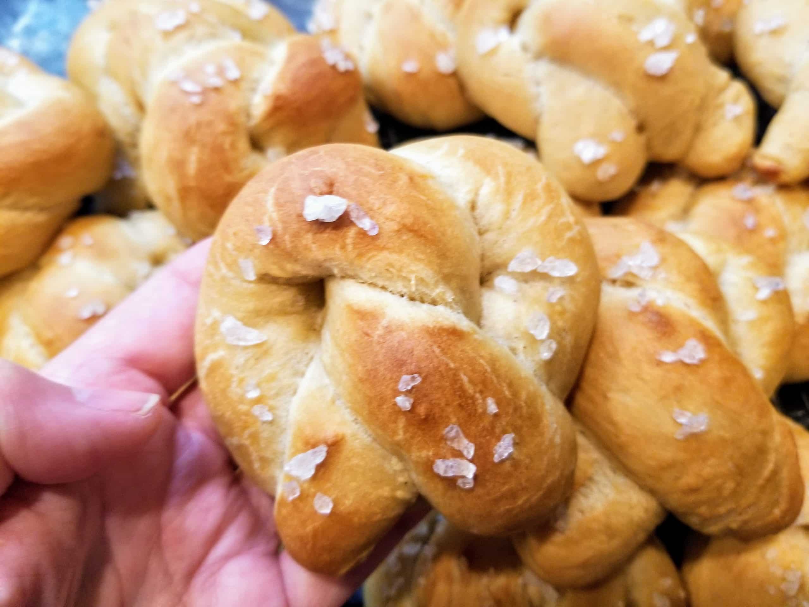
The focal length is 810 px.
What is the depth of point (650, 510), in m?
0.191
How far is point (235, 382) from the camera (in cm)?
17.5
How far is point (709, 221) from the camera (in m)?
0.233
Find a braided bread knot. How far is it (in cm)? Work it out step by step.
Pixel: (397, 341)
Endpoints: (323, 567), (465, 137)
Size in the image = √((465 - 323)² + (567 - 137)²) = 453 px
Physical size ≈ 9.3 cm
Depth = focal length × physical size / size in the image = 810 × 9.3 / 453 = 16.6 cm
